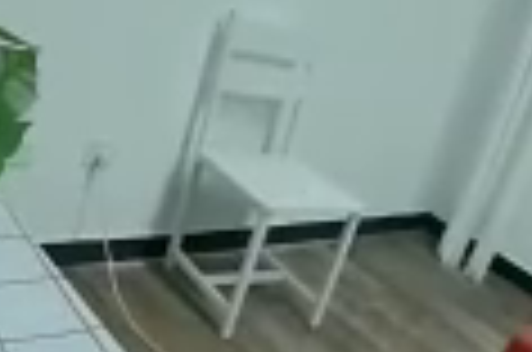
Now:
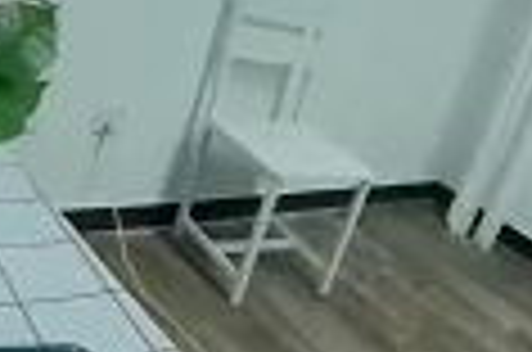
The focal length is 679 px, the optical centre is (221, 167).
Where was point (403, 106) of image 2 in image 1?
[393, 137]
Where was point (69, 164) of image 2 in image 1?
[61, 197]
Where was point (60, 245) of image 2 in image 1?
[42, 282]
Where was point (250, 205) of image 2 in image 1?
[241, 237]
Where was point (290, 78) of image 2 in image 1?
[281, 112]
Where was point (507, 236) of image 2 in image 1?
[498, 266]
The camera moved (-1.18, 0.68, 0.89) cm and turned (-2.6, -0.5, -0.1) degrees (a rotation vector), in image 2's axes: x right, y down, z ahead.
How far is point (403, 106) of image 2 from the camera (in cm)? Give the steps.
In image 1: (393, 137)
Lens distortion: small
Corrected for the turn = (393, 137) rotated by (2.6, 0.5, 0.1) degrees = (400, 106)
Parallax in x = 400 - 403 = -3 px, too small to triangulate
Depth by eye ≈ 275.3 cm
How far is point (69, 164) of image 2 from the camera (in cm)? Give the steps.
In image 1: (61, 197)
Lens distortion: small
Corrected for the turn = (61, 197) rotated by (2.6, 0.5, 0.1) degrees = (67, 166)
Parallax in x = 67 - 69 = -2 px, too small to triangulate
Depth by eye ≈ 193.9 cm
